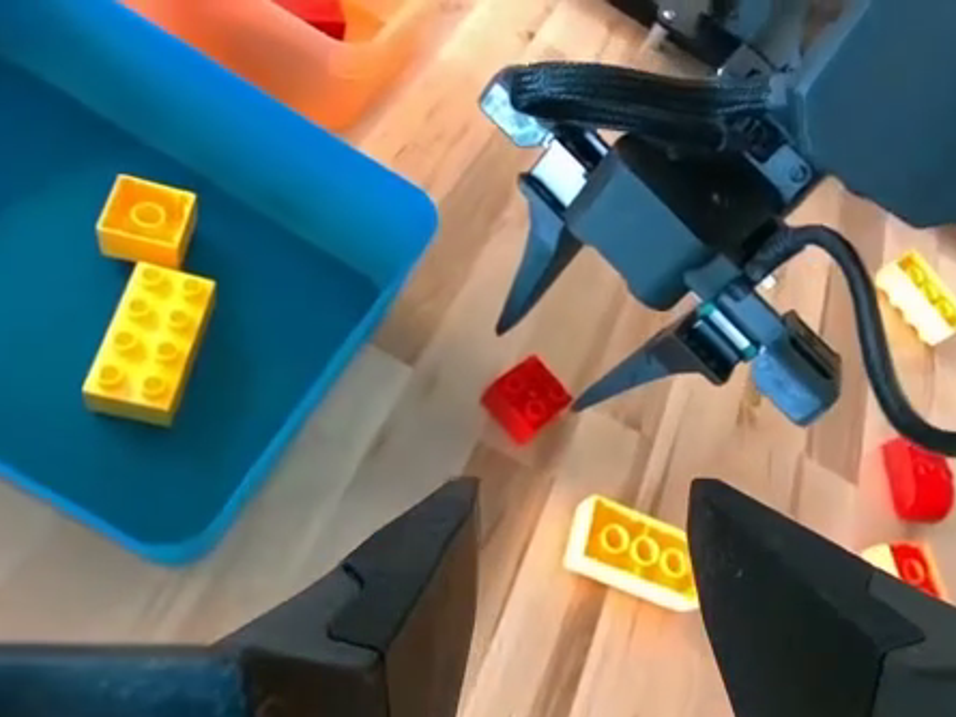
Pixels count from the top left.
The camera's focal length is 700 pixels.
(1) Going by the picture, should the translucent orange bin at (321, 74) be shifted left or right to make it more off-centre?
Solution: left
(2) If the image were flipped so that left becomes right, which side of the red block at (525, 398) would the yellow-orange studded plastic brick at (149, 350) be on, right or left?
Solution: right
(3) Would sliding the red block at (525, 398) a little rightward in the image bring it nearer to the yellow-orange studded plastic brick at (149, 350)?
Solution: no
